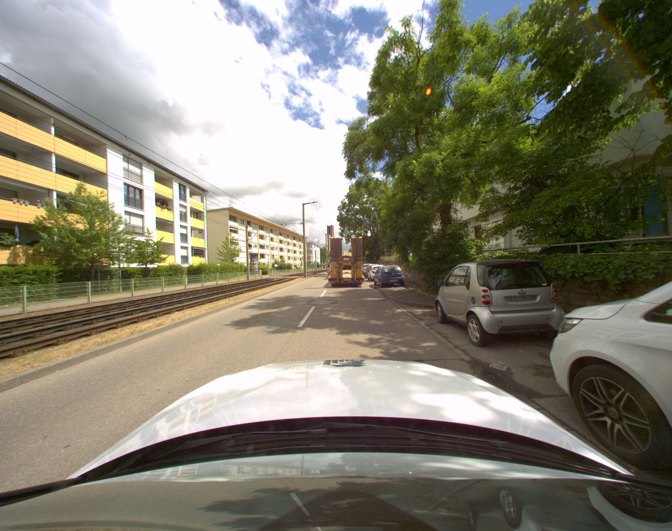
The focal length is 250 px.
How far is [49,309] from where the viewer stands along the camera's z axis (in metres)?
10.8

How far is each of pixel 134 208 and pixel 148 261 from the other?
747 centimetres

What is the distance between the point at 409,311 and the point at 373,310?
1.19m

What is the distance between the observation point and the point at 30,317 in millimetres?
9050

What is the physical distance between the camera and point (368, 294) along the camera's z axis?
13.3m

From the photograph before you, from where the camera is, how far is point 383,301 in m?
10.4

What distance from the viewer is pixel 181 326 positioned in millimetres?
6568

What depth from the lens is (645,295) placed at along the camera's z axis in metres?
1.79

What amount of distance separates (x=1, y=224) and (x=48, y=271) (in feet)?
19.7

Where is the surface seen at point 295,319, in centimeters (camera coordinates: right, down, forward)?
(-130, 157, 724)

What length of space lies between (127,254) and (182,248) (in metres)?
14.2

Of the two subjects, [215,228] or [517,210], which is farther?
[215,228]

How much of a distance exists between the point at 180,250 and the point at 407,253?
32.4 m

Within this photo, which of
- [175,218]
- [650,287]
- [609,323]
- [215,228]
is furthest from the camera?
[215,228]

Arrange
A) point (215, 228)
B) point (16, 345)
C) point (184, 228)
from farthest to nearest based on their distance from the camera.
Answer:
point (215, 228) > point (184, 228) > point (16, 345)

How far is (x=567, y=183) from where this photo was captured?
5837 millimetres

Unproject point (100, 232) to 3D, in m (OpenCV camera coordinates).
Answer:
(-16.95, -2.20, 17.74)

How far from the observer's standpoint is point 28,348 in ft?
17.5

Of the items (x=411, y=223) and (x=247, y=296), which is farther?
(x=247, y=296)

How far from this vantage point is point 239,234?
195ft

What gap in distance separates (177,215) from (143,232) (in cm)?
969

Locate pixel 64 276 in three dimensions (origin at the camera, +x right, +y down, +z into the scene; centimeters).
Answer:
(-1884, 83, 1718)

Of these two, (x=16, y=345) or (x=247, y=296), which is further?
(x=247, y=296)
